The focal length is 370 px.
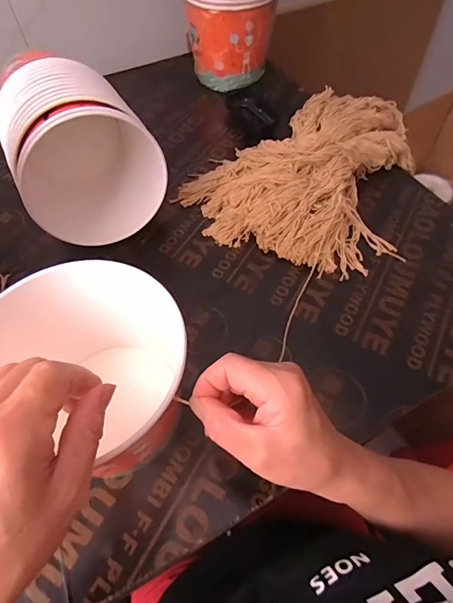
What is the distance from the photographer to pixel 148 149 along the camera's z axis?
0.434 m

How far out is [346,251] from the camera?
48.4 cm

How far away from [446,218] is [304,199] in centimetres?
20.6

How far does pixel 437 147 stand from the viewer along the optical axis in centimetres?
111.7

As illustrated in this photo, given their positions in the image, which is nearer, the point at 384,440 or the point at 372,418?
the point at 372,418

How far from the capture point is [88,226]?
0.457 m

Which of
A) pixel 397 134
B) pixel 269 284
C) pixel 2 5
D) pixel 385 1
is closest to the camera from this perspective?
pixel 269 284

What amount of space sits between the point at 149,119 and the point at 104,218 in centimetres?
27.9

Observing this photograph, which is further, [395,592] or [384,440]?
[384,440]

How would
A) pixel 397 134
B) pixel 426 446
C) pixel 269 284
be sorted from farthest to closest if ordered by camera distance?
pixel 426 446 > pixel 397 134 > pixel 269 284

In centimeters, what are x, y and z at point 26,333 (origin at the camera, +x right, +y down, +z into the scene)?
(-17.1, 2.8, 32.1)

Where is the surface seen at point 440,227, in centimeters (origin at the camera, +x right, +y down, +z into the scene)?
(29.2, -10.2, 51.1)

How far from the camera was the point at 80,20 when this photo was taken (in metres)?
0.670

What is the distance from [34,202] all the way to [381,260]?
0.419 m

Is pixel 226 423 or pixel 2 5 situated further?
pixel 2 5

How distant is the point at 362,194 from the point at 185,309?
315mm

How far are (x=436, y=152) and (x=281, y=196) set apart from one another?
91.7 cm

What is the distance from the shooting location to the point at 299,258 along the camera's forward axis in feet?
1.555

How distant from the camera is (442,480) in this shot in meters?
0.312

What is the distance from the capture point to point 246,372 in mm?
246

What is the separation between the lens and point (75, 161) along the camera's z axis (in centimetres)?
40.9

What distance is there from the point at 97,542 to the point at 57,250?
34.9 cm

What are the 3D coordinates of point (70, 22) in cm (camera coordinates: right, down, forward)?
(-27.9, -49.8, 66.8)
